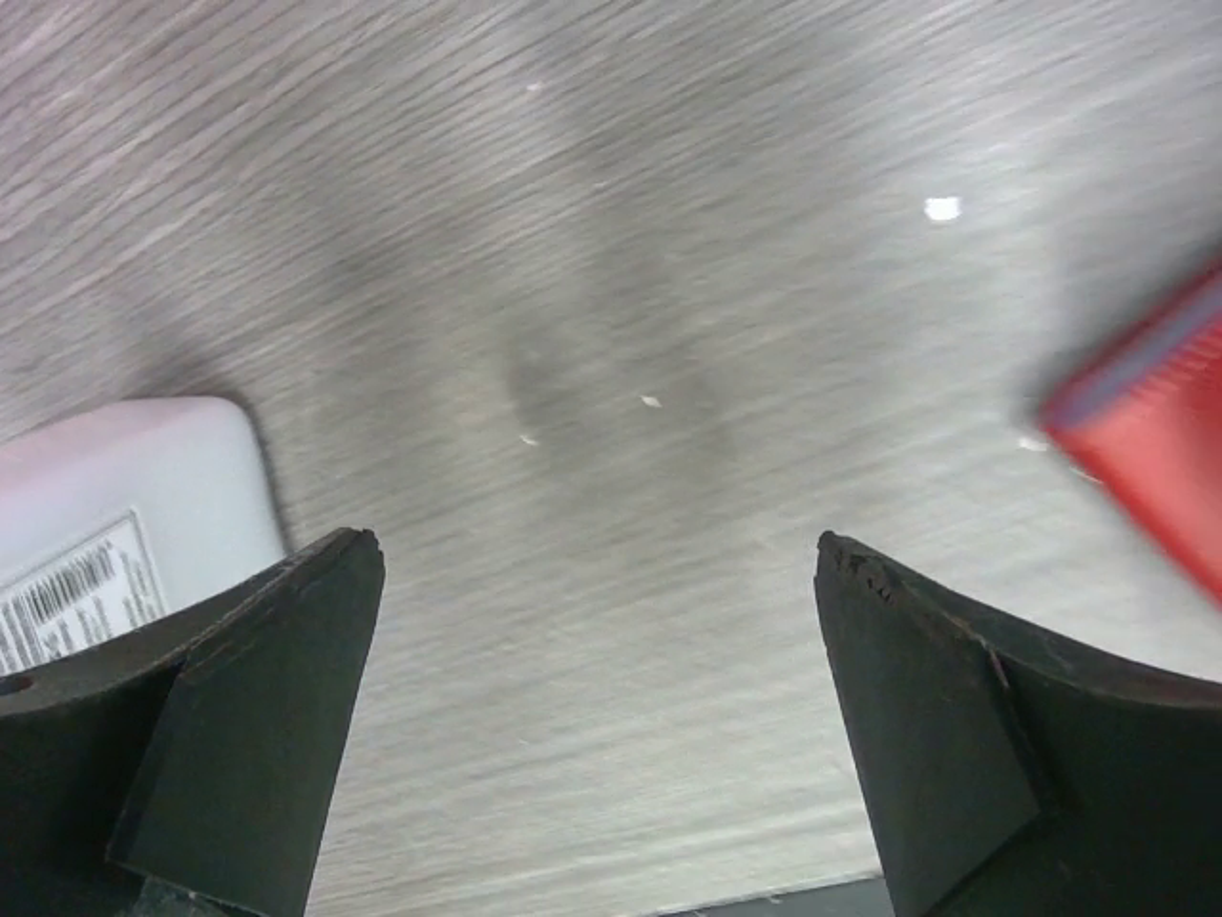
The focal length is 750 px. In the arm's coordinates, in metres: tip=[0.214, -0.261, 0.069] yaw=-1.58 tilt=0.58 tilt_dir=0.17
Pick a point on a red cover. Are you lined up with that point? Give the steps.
Red cover: at (1135, 419)
Going straight down, the gripper lands at: (621, 471)
Offset right in the picture ~ 0.113 m
Offset up in the picture ~ 0.023 m
Picture right, in the arm's axes = (cos(yaw), sin(yaw)) = (cos(-1.58), sin(-1.58)) = (-0.009, -1.000)
Picture up, in the arm's axes = (-sin(yaw), cos(yaw)) = (1.000, -0.009)
Move = offset right * picture right + offset up * picture up = 0.113 * (-0.009, -1.000) + 0.023 * (1.000, -0.009) = (0.022, -0.113) m
Target = tip + move = (0.214, -0.261) + (0.022, -0.113) = (0.236, -0.374) m
Length of the move = sqrt(0.022**2 + (-0.113)**2) = 0.115 m
Lined up (within 0.02 m)? 0.115 >= 0.02, so no
